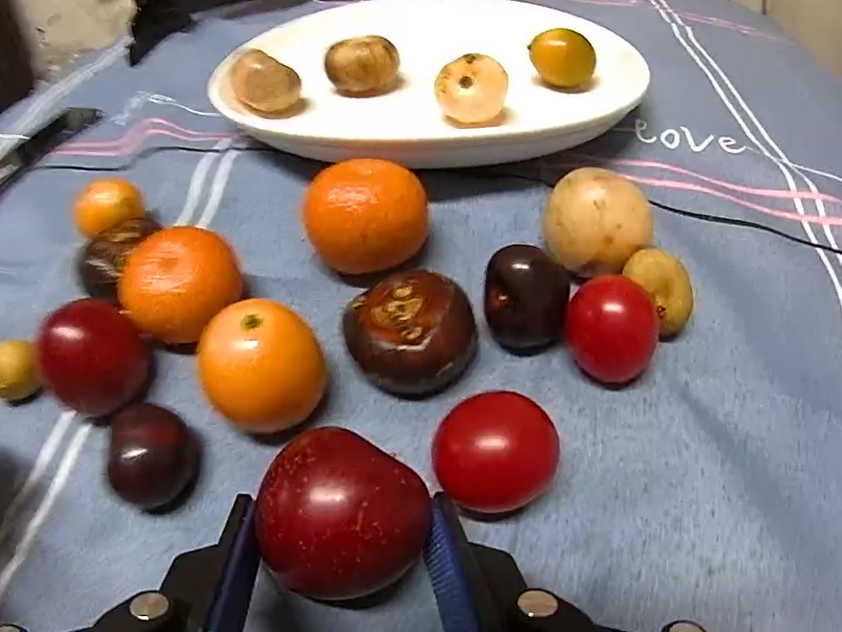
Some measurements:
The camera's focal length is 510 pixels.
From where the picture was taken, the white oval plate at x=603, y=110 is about 17.6 cm away.
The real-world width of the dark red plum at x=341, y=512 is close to 3.8 cm.
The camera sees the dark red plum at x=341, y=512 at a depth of 9.8 cm.
